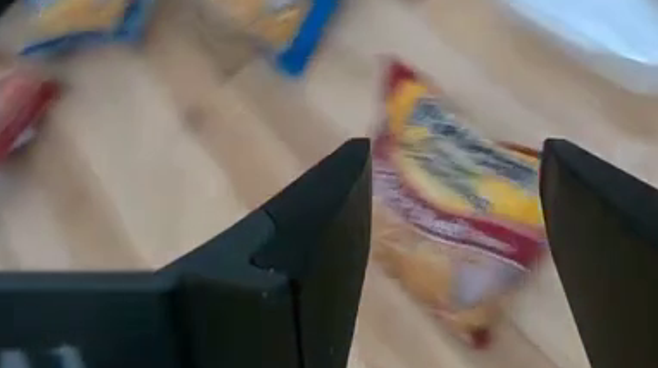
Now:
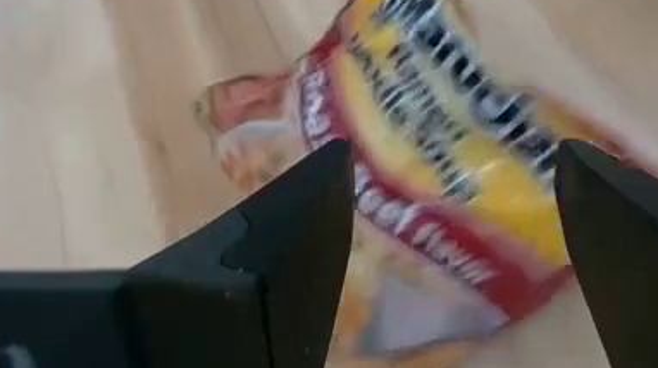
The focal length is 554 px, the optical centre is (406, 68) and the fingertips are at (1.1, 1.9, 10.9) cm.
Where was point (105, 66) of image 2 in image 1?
[221, 189]
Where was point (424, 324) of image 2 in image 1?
[483, 282]
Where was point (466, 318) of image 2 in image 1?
[504, 274]
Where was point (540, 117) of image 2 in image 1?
[520, 158]
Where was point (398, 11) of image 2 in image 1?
[419, 117]
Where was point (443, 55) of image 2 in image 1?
[454, 138]
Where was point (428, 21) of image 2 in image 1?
[439, 120]
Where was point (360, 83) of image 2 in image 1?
[410, 163]
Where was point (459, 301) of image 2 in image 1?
[497, 265]
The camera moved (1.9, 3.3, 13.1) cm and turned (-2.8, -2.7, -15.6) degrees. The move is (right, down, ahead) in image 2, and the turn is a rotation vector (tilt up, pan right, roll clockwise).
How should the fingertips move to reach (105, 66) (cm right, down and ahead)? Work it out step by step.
Match in image 1: (221, 189)
Lens distortion: small
Corrected for the turn = (221, 189) rotated by (2.8, 2.7, 15.6) degrees = (229, 110)
Disparity in x = 229 − 105 = 124 px
Pixels from centre = 229 − 406 = -177 px
Depth = (focal length × move right − pixels from centre × move ahead) / disparity = (554 × 1.9 − (-177) × 13.1) / 124 = (1052.6 − (-2318.7)) / 124 = 3371.3 / 124 = 27.2 cm
Right of the camera = (x − centre x) × depth / focal length = (105 − 406) × 27.2 / 554 = -14.8 cm
Down from the camera = (y − centre y) × depth / focal length = (66 − 68) × 27.2 / 554 = -0.1 cm
From the fingertips = (right, down, depth) − fingertips = (-14.8, -0.1, 27.2) − (1.1, 1.9, 10.9) = (-15.9, -2.0, 16.3) cm
Between the fingers? no
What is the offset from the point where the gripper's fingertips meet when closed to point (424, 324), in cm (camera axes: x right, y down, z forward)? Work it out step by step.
Match in image 1: (483, 282)
Lens distortion: small
Corrected for the turn = (483, 282) rotated by (2.8, 2.7, 15.6) degrees = (452, 269)
Disparity in y = 269 − 324 = -55 px
Pixels from centre = 269 − 68 = 201 px
Depth = (focal length × move down − pixels from centre × move ahead) / disparity = (554 × 3.3 − 201 × 13.1) / (-55) = (1828.2 − 2633.1) / (-55) = -804.9 / (-55) = 14.6 cm
Right of the camera = (x − centre x) × depth / focal length = (424 − 406) × 14.6 / 554 = 0.5 cm
Down from the camera = (y − centre y) × depth / focal length = (324 − 68) × 14.6 / 554 = 6.7 cm
From the fingertips = (right, down, depth) − fingertips = (0.5, 6.7, 14.6) − (1.1, 1.9, 10.9) = (-0.6, 4.8, 3.7) cm
Between the fingers? no
